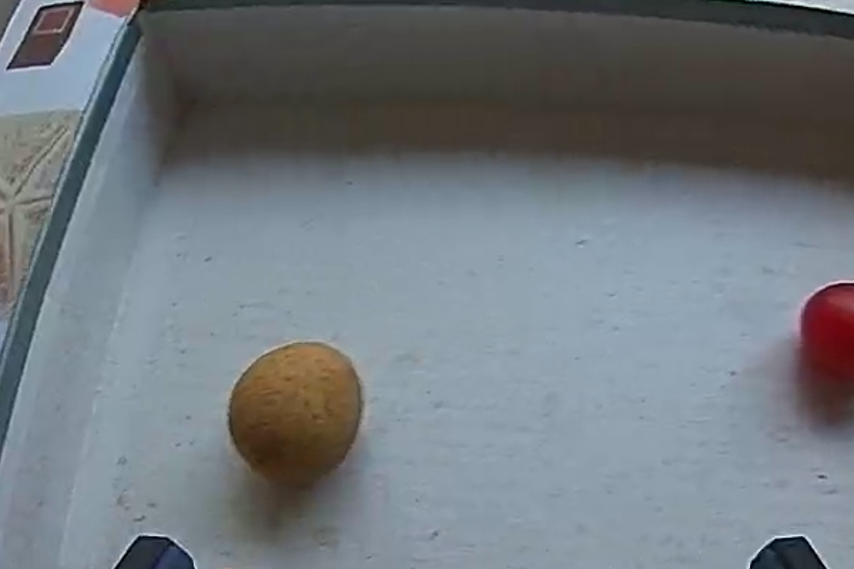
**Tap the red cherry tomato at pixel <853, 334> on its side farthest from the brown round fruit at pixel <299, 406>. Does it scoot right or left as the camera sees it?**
left

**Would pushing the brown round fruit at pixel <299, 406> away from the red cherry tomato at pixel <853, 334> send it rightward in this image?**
no

